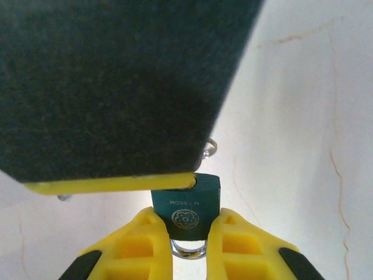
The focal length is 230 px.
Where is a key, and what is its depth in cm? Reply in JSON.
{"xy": [187, 211], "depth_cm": 8.0}
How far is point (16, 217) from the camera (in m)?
0.301
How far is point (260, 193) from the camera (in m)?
0.162
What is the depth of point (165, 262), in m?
0.058
